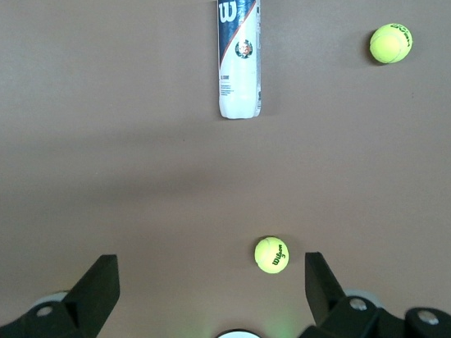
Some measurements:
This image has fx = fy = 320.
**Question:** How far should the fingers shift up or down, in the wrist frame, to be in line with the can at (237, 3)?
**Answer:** Nudge it 24.0 cm up.

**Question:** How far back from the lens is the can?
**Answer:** 50.4 cm from the camera.

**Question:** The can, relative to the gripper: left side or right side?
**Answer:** Going by the photo, right.

